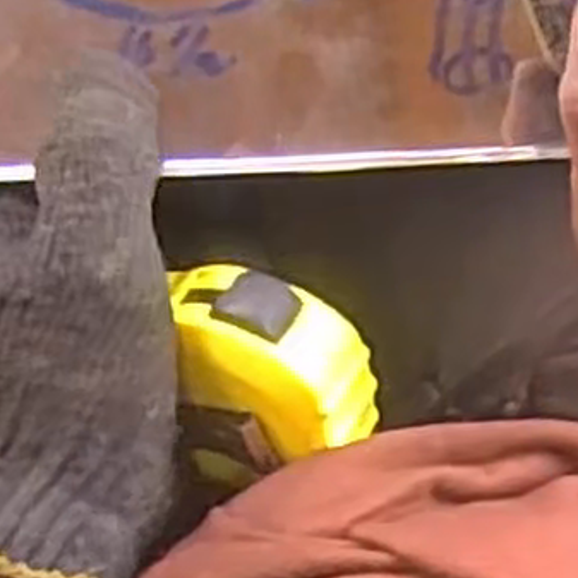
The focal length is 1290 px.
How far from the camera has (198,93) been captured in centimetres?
35.2

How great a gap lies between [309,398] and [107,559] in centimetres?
6.4

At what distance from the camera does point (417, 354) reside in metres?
0.380

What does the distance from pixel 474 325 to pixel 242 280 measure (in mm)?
71

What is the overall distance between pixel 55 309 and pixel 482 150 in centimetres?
12.3

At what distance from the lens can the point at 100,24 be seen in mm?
352

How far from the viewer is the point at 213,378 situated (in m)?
0.336

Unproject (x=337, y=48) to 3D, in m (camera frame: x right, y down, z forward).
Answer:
(0.013, -0.066, 0.352)

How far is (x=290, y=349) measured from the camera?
32.7cm

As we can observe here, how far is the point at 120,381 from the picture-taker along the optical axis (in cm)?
31.7

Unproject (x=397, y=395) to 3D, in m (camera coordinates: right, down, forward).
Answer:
(0.032, 0.032, 0.386)

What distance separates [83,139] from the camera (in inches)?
12.76

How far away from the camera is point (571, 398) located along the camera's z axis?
36.4 centimetres

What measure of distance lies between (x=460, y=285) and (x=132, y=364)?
0.100 meters

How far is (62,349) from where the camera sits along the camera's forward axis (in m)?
0.313

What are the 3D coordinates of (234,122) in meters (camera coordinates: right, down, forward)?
(-0.015, -0.046, 0.353)
